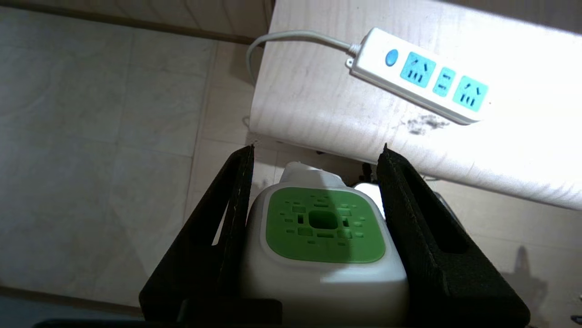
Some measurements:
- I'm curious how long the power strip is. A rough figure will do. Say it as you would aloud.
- One hundred sixty-six millimetres
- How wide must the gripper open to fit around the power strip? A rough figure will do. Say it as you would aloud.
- Fifty-nine millimetres
